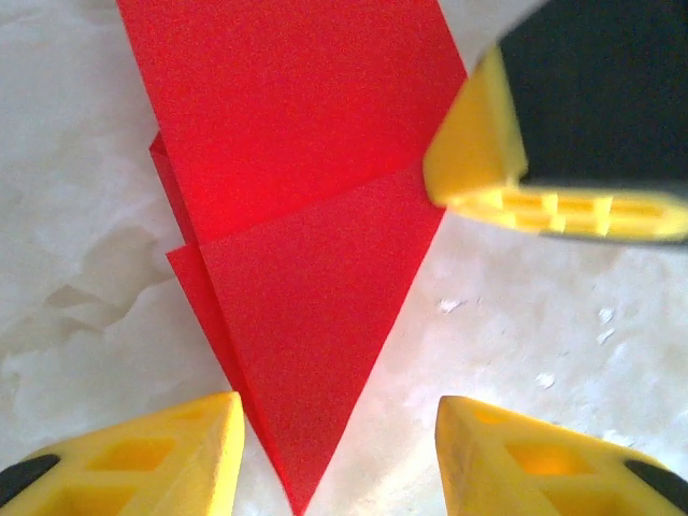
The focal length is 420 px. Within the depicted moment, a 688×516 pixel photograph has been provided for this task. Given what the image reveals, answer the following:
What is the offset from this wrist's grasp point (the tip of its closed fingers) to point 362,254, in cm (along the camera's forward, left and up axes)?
(3.7, -0.7, 3.7)

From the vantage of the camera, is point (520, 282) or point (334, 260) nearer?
point (334, 260)

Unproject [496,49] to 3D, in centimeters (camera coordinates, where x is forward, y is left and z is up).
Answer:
(9.4, -3.6, 4.8)

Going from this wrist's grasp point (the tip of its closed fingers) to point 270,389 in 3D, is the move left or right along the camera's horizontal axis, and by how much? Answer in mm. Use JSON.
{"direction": "left", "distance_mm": 21}

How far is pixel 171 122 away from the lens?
137mm

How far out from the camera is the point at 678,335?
0.677 ft

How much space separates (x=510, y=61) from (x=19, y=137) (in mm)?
160

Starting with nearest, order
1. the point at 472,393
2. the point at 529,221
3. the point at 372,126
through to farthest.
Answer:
1. the point at 529,221
2. the point at 372,126
3. the point at 472,393

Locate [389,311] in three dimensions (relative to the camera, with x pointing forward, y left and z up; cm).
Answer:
(13.2, -1.6, -1.5)

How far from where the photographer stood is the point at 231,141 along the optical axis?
0.137 meters

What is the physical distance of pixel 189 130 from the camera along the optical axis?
0.137m

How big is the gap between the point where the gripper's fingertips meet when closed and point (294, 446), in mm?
48

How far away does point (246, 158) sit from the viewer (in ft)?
0.446

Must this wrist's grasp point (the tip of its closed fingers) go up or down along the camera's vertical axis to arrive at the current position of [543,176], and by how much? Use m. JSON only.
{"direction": "up", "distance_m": 0.051}

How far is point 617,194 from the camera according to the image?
8.0 cm

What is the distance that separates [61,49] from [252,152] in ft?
0.298

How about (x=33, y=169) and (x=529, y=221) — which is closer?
(x=529, y=221)

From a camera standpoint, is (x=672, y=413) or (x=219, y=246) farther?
(x=672, y=413)

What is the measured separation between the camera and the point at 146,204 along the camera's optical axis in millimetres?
154

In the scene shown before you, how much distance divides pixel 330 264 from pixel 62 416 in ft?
0.323

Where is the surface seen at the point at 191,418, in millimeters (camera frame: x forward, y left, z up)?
(78, 27, -29)

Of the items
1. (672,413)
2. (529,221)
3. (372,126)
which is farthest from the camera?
(672,413)

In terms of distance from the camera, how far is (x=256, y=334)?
0.129 meters

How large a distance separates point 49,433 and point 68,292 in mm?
45

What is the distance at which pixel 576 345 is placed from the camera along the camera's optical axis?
0.190 meters

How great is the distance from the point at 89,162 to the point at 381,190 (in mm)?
106
